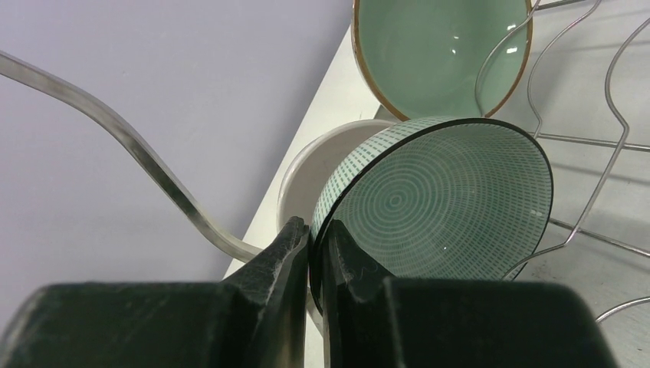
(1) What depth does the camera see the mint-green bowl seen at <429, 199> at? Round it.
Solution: Along the camera's viewing axis, the mint-green bowl seen at <429, 199> is 16 centimetres out.
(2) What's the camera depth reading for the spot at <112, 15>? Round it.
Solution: Measured from the camera, the spot at <112, 15> is 49 centimetres away.
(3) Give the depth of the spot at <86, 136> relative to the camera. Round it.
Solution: The camera sees the spot at <86, 136> at a depth of 52 centimetres.
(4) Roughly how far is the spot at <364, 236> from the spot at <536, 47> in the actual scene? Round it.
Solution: The Euclidean distance from the spot at <364, 236> to the spot at <536, 47> measures 21 centimetres.
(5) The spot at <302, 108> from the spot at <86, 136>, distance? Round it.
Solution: The 3D distance between the spot at <302, 108> and the spot at <86, 136> comes to 36 centimetres.
